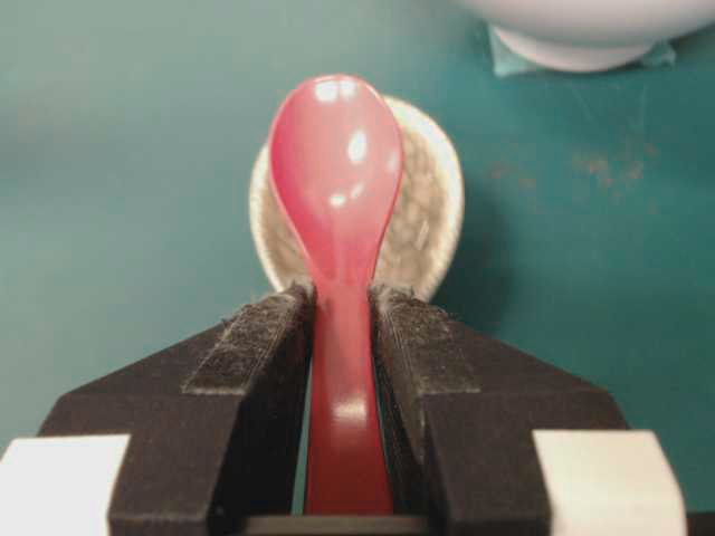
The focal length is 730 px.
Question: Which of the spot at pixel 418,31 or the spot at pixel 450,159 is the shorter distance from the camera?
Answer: The spot at pixel 450,159.

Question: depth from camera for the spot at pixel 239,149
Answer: 26.6 cm.

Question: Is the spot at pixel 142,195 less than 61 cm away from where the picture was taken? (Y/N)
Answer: Y.

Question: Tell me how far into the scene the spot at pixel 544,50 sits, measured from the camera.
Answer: 25.7 cm.

